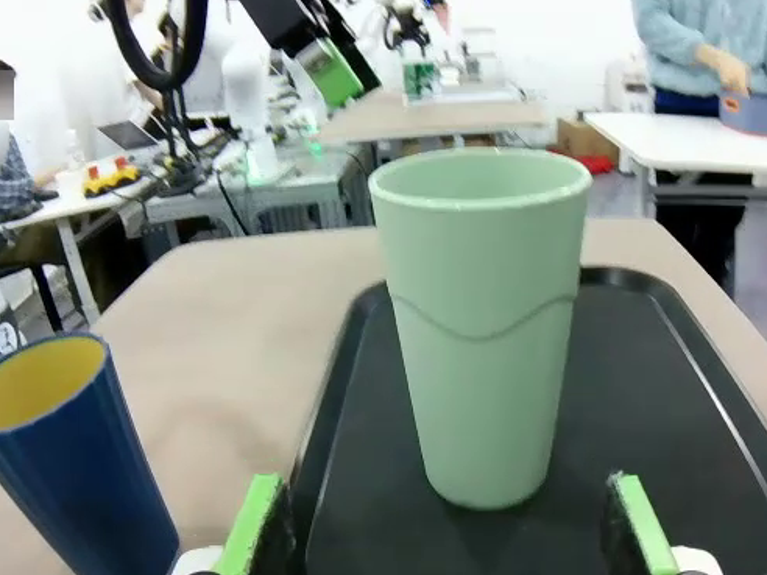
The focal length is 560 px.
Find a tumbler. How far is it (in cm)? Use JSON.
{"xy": [480, 313], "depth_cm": 20.7}
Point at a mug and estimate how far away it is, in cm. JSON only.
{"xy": [58, 454], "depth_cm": 17.4}
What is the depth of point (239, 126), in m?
1.479
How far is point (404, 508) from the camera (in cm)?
27.6
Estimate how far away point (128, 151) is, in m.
2.335
